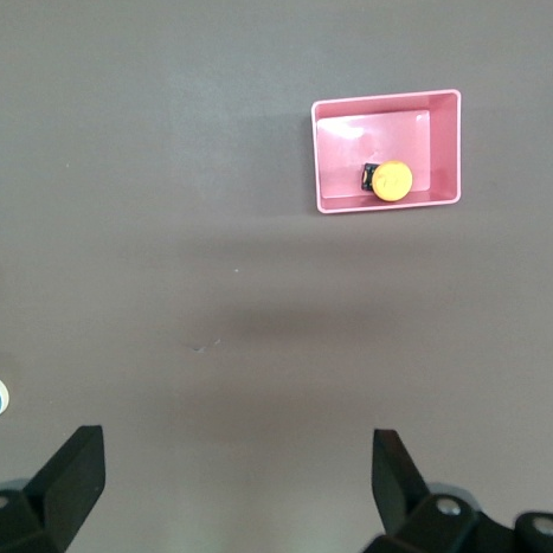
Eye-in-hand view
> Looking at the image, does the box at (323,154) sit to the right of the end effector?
Yes
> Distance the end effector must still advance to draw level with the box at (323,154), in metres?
0.377
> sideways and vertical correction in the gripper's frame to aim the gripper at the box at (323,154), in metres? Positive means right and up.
0.072, 0.153
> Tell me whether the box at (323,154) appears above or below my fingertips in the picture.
Above
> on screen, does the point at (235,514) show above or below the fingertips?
Below
